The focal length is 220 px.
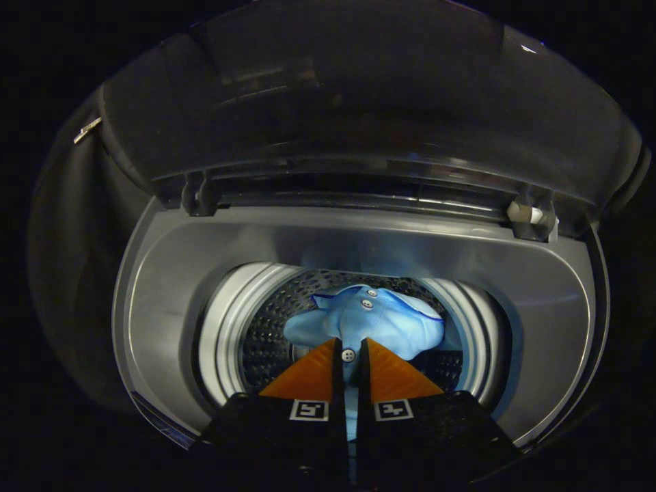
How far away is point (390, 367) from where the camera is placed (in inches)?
3.82

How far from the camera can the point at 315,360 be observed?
0.111 metres

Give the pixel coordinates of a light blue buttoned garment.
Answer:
(374,318)

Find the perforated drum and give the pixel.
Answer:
(266, 335)

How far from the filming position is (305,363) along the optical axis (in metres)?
0.108

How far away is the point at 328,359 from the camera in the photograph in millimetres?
113

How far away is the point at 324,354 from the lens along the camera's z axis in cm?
11.8
